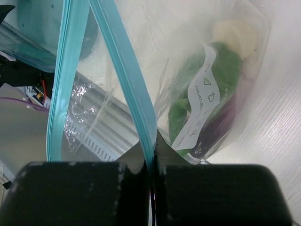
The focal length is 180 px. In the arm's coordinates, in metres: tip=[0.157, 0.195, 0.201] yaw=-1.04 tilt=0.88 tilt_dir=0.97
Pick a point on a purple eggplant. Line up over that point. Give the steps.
Purple eggplant: pixel (221, 123)
Going straight down, the gripper lands at: (197, 114)
Offset right in the image ≈ 0.030 m
Offset up in the image ≈ -0.016 m
Image right, in the arm's axes = (cos(yaw), sin(yaw)) = (cos(-1.04), sin(-1.04)) = (0.506, -0.862)
Image up, in the arm's axes = (-sin(yaw), cos(yaw)) = (0.862, 0.506)
Move = offset right × image right + offset up × image up = 0.030 × (0.506, -0.862) + (-0.016) × (0.862, 0.506) = (0.001, -0.034) m
Goal = tip + move = (0.157, 0.195) + (0.001, -0.034) = (0.158, 0.161) m
Distance to move = √(0.001² + (-0.034)²) = 0.034 m
Lined up to begin with (within 0.02 m)? 0.034 ≥ 0.02, so no
